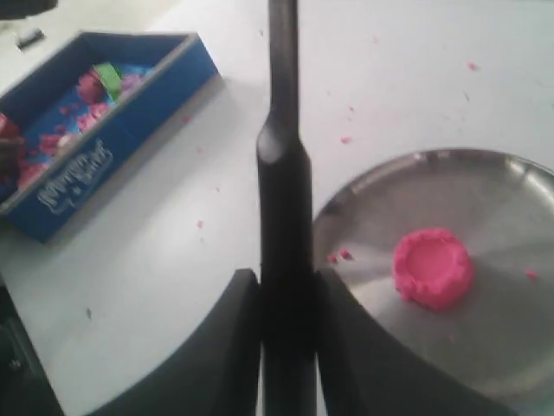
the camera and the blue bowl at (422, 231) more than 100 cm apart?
No blue bowl visible.
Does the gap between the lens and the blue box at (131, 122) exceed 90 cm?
No.
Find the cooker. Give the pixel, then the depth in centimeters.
Not visible.
